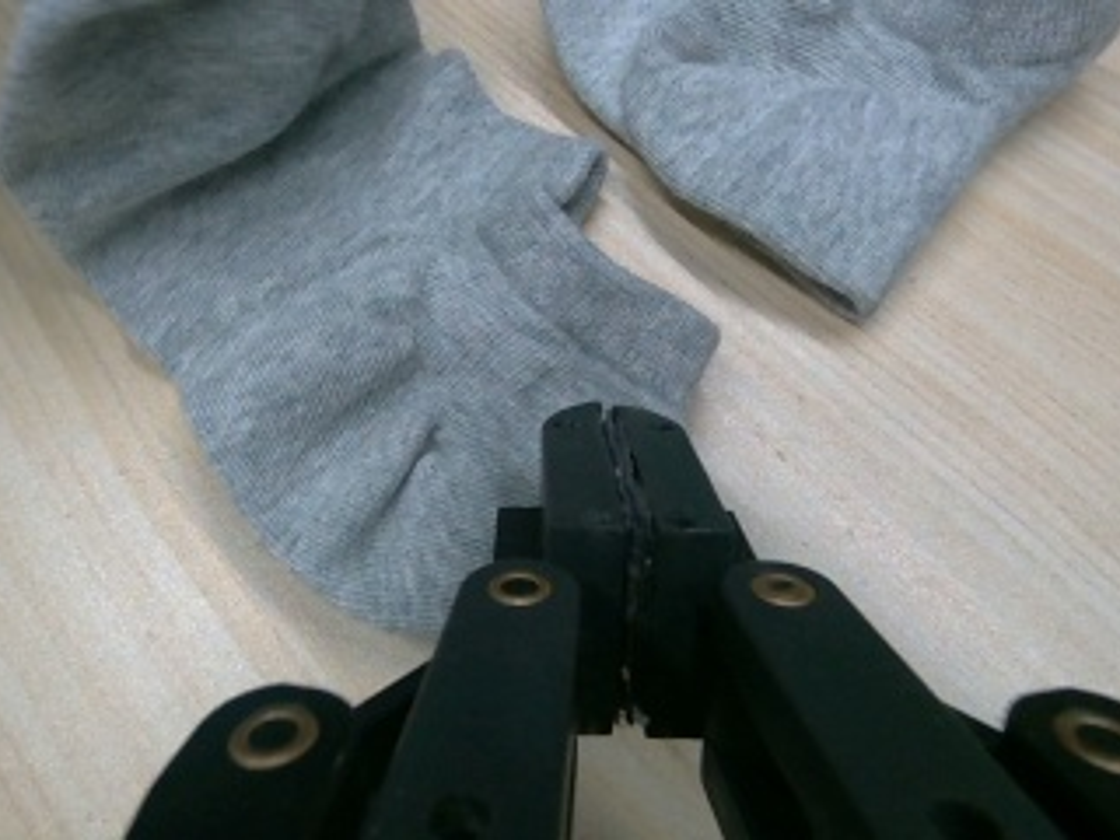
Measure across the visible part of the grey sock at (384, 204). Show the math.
True span: about 7.2 cm
Edge pixels: (166, 363), (506, 116)
Span in the image = sqrt((506 - 166)^2 + (363 - 116)^2) = 420 px
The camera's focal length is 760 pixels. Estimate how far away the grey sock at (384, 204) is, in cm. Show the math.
Depth = focal length * true span / span in the image = 760 * 7.2 / 420 = 13.0 cm
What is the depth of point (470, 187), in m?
0.127
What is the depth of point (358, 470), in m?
0.102
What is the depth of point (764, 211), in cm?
12.1
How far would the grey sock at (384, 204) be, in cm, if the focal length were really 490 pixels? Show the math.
Depth = focal length * true span / span in the image = 490 * 7.2 / 420 = 8.4 cm
